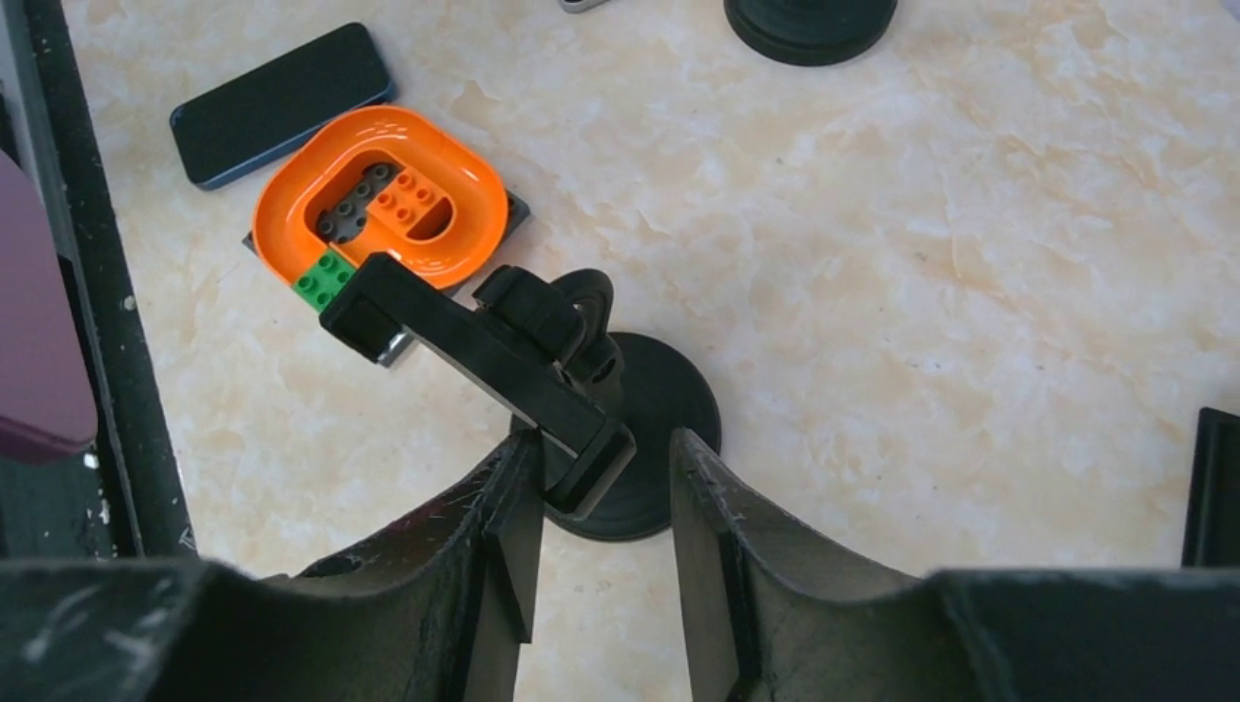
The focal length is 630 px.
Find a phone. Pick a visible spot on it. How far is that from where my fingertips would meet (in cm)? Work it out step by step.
Where the fingertips would meet: at (603, 443), depth ≈ 14.9 cm
Phone: at (243, 125), depth ≈ 41.3 cm
Forward = object depth - fingertip depth = 41.3 - 14.9 = 26.4 cm
Right of the fingertips ≈ -24.5 cm
Down from the fingertips ≈ -17.2 cm
Distance = √(forward² + right² + down²) = √(26.4² + (-24.5)² + (-17.2)²) = 39.9 cm
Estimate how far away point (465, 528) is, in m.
0.086
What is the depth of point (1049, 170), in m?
0.375
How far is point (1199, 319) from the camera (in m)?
0.344
